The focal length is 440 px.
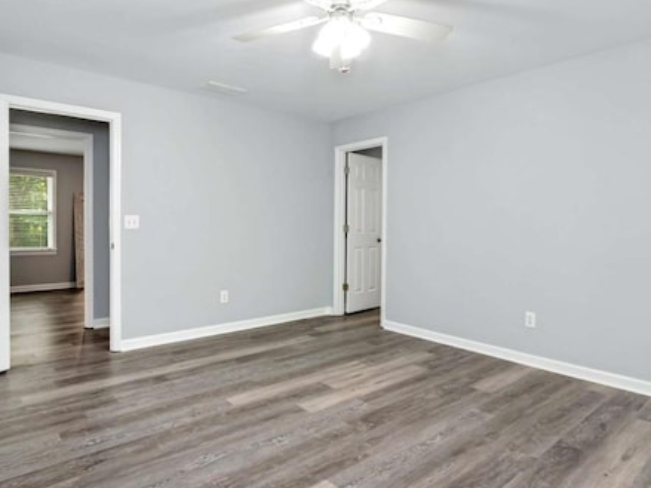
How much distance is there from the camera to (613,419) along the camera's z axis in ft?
8.73

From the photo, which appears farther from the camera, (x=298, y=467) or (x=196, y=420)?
(x=196, y=420)

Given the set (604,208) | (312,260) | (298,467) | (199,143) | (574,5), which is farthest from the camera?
(312,260)

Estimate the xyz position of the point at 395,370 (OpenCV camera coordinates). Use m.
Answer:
(0.54, 0.98, 3.48)

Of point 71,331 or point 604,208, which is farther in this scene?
point 71,331

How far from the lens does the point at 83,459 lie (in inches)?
83.9

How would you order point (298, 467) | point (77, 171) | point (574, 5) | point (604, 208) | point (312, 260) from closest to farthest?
point (298, 467)
point (574, 5)
point (604, 208)
point (312, 260)
point (77, 171)

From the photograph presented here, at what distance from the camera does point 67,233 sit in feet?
25.3

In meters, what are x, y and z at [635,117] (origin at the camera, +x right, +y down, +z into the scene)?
(2.12, -0.87, 3.00)

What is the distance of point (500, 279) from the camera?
3.81 meters

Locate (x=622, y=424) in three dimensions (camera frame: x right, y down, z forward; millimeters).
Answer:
(1696, 1031, 2587)

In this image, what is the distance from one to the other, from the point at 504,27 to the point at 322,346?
116 inches

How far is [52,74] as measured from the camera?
3.43 metres

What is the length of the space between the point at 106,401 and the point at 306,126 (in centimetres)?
353

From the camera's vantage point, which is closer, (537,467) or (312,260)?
(537,467)

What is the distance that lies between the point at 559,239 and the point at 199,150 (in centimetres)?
331

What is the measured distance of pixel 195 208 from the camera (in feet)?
14.1

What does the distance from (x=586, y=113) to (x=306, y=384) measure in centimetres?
286

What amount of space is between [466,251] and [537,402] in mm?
1517

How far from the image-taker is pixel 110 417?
2.59 m

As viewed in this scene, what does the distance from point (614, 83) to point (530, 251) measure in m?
1.36

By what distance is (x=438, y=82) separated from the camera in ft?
12.6

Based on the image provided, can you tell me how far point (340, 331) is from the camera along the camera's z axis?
4673 millimetres
